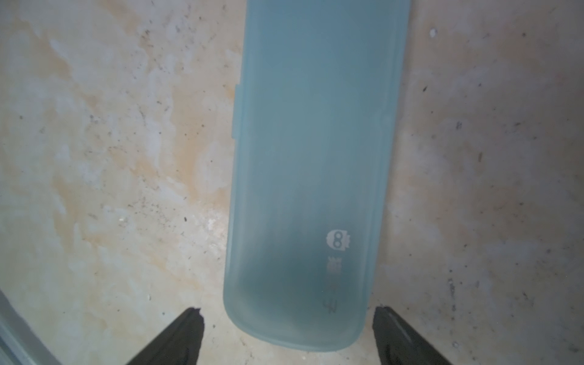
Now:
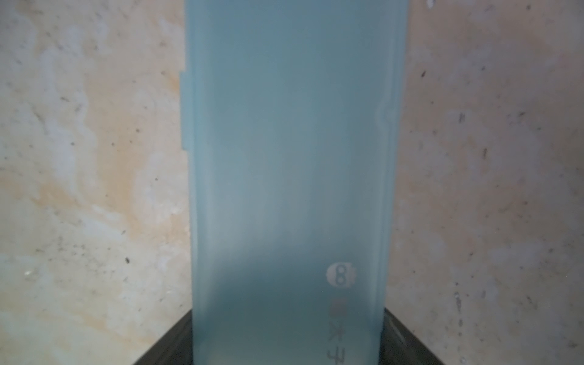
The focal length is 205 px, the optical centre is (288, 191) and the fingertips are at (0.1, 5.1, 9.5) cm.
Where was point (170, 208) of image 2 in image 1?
[219, 183]
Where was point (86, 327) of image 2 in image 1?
[152, 265]
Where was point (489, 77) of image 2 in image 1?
[485, 92]
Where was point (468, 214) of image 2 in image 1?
[463, 209]
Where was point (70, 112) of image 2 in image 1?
[161, 111]
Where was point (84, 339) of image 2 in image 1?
[149, 275]
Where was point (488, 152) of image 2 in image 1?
[484, 156]
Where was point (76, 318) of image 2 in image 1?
[146, 257]
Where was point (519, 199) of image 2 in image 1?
[514, 200]
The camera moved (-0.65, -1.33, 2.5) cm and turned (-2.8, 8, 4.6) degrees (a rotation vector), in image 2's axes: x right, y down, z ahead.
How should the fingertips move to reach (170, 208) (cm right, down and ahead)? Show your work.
In image 1: (219, 183)
Lens distortion: small
With the camera's turn undone = (219, 183) rotated by (2.8, -8, -4.6) degrees = (184, 179)
Disparity in y = 179 - 208 = -29 px
Pixels from centre = 179 - 191 = -12 px
Depth = (focal length × move down - pixels from centre × move ahead) / disparity = (205 × (-1.33) - (-12) × 2.5) / (-29) = (-272.65 - (-30)) / (-29) = -242.65 / (-29) = 8.4 cm
Right of the camera = (x - centre x) × depth / focal length = (170 - 288) × 8.4 / 205 = -4.8 cm
Down from the camera = (y - centre y) × depth / focal length = (208 - 191) × 8.4 / 205 = 0.7 cm
From the fingertips = (right, down, depth) - fingertips = (-4.8, 0.7, 8.4) - (0.1, 5.1, 9.5) = (-4.9, -4.4, -1.1) cm
Between the fingers? no
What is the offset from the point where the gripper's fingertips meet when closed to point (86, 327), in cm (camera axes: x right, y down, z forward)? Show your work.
In image 1: (152, 265)
Lens distortion: small
With the camera's turn undone = (152, 265) rotated by (2.8, -8, -4.6) degrees = (116, 274)
Disparity in y = 274 - 327 = -53 px
Pixels from centre = 274 - 191 = 83 px
Depth = (focal length × move down - pixels from centre × move ahead) / disparity = (205 × (-1.33) - 83 × 2.5) / (-53) = (-272.65 - 207.5) / (-53) = -480.15 / (-53) = 9.1 cm
Right of the camera ≈ -9.0 cm
Down from the camera ≈ 5.6 cm
From the fingertips = (right, down, depth) - fingertips = (-9.0, 5.6, 9.1) - (0.1, 5.1, 9.5) = (-9.1, 0.5, -0.4) cm
Between the fingers? no
